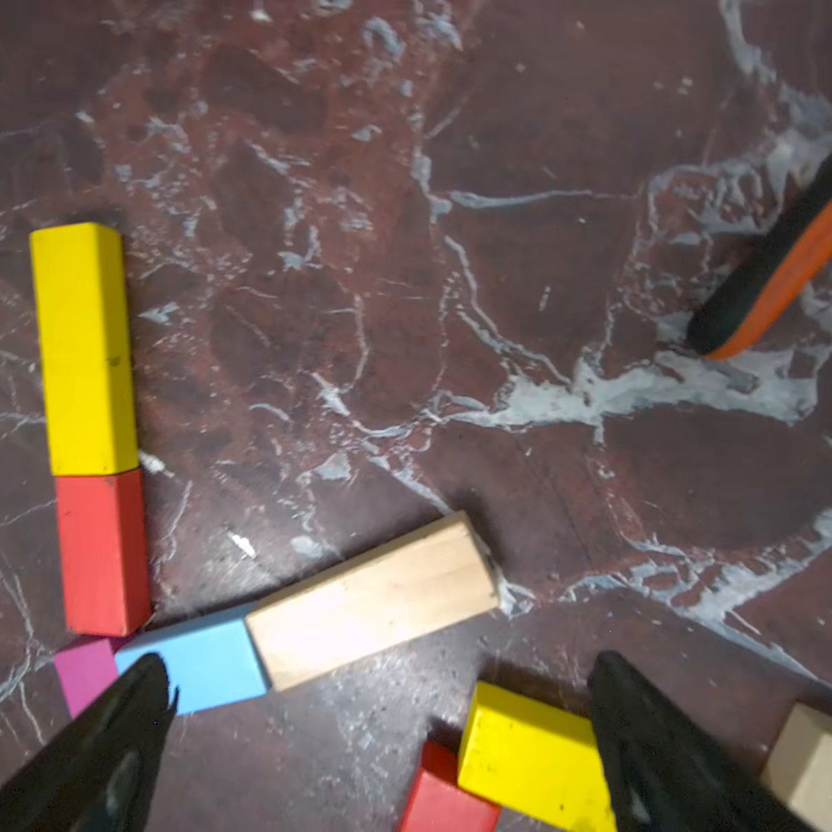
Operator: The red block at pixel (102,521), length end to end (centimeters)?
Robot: 6
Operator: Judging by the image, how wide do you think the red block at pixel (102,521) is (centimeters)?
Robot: 3
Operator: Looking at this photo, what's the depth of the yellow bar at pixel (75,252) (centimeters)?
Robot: 18
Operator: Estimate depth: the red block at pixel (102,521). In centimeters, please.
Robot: 18
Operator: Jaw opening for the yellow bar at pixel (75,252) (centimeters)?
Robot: 3
